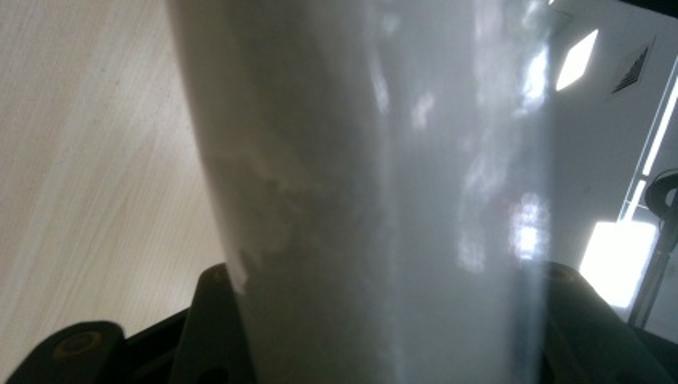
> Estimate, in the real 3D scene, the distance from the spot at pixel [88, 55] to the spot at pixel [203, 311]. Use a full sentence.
The segment joining the spot at pixel [88, 55] and the spot at pixel [203, 311] has a length of 17.8 cm.
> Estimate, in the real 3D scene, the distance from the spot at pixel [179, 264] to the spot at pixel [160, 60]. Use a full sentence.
The segment joining the spot at pixel [179, 264] and the spot at pixel [160, 60] has a length of 21.2 cm.
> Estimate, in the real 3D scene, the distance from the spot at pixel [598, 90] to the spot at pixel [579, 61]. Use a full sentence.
The segment joining the spot at pixel [598, 90] and the spot at pixel [579, 61] has a length of 30.0 cm.
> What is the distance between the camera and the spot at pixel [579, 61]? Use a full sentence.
Seen from the camera, the spot at pixel [579, 61] lies at a depth of 236.8 cm.
